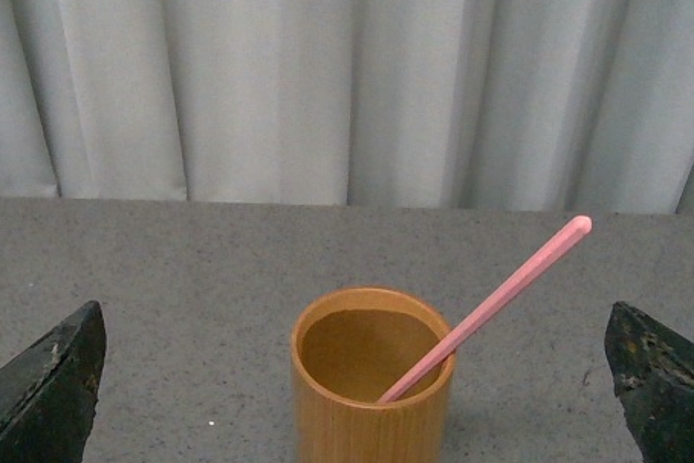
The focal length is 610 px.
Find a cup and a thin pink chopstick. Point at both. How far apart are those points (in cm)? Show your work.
Cup: pixel (366, 453), depth ~ 28.9 cm
Thin pink chopstick: pixel (577, 228), depth ~ 24.4 cm
Offset across the image ~ 13.7 cm
Depth offset = 28.9 - 24.4 = 4.5 cm
Total distance = sqrt(offset across the image**2 + depth offset**2) = sqrt(13.7**2 + 4.5**2) = 14.4 cm
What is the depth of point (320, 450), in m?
0.301
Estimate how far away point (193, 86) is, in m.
0.606
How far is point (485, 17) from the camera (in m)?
0.565
